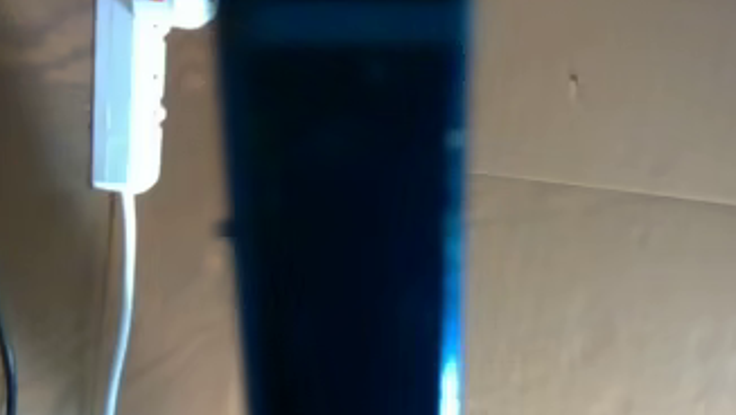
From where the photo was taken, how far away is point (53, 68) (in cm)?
39.9

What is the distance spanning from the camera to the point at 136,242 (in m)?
0.554

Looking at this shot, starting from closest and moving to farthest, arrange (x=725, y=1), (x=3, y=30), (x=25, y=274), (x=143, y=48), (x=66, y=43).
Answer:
1. (x=3, y=30)
2. (x=25, y=274)
3. (x=66, y=43)
4. (x=143, y=48)
5. (x=725, y=1)

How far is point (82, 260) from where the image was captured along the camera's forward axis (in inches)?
17.96

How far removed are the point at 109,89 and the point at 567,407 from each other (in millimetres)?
701

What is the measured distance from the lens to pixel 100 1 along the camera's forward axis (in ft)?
1.427

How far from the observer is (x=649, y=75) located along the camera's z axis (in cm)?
85.6

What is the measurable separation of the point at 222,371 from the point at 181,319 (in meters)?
0.231

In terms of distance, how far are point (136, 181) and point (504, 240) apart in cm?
52.7

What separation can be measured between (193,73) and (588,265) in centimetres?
51.5

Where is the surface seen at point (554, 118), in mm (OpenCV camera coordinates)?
(219, -103, 872)

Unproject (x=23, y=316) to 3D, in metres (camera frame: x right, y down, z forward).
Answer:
(-0.182, 0.059, 0.387)

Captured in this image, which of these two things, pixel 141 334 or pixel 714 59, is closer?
pixel 141 334

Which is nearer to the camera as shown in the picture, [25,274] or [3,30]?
[3,30]

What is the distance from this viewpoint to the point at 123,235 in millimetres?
517

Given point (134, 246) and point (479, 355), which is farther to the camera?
point (479, 355)

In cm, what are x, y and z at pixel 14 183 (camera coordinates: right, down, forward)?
(-17.4, -1.1, 36.8)

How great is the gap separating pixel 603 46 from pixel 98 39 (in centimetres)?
60.5

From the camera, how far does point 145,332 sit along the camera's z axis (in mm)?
589

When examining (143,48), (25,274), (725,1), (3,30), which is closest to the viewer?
(3,30)

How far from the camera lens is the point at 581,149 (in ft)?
2.867

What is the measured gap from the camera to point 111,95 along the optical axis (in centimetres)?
44.0

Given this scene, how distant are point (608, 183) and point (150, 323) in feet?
1.822
